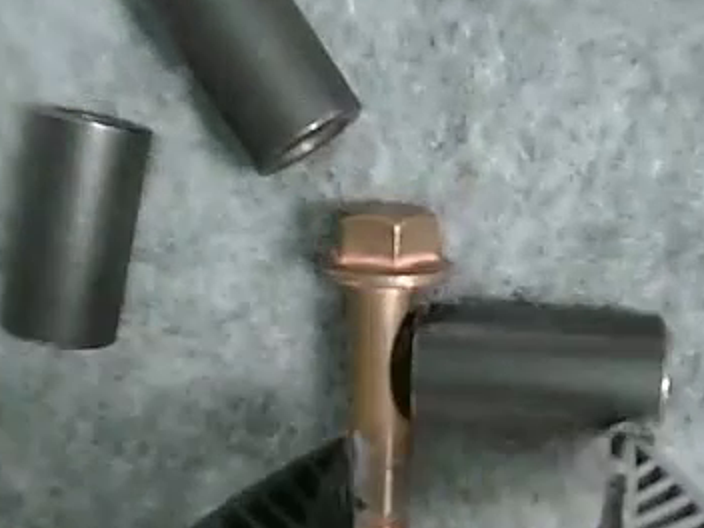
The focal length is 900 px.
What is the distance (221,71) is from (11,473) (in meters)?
0.080

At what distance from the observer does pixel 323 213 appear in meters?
0.139

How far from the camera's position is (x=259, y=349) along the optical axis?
0.143 m

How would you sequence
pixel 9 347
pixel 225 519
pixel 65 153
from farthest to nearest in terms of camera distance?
pixel 9 347, pixel 65 153, pixel 225 519

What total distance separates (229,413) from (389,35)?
6.4 centimetres

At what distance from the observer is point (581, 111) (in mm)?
129

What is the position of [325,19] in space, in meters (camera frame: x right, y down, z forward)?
(-0.004, -0.036, 0.136)

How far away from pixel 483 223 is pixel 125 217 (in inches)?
2.11

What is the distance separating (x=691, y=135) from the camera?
12.6cm

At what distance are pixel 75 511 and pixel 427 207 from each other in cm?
8.0

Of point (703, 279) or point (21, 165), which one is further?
point (21, 165)

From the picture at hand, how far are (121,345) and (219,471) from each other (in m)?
0.026

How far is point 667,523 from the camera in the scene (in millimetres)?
106

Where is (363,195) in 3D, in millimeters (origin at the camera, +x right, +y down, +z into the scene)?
(2, -10, 137)

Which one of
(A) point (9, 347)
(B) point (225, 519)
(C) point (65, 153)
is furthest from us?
(A) point (9, 347)

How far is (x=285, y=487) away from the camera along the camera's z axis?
0.115 m

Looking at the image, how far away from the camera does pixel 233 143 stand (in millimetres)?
141

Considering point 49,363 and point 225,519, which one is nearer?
point 225,519

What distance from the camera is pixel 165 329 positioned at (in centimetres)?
14.7

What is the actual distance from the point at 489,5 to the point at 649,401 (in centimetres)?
6.0

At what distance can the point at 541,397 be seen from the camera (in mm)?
121

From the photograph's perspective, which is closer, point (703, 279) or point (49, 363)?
point (703, 279)

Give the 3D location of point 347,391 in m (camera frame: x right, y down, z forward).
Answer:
(-0.001, 0.020, 0.141)
